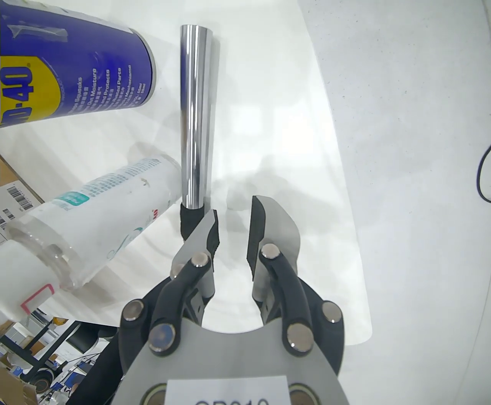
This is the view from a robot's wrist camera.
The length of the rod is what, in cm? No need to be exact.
roughly 11 cm
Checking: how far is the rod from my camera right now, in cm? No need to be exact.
roughly 11 cm
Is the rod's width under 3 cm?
yes
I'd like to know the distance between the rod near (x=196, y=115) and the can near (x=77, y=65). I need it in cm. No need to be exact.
roughly 6 cm
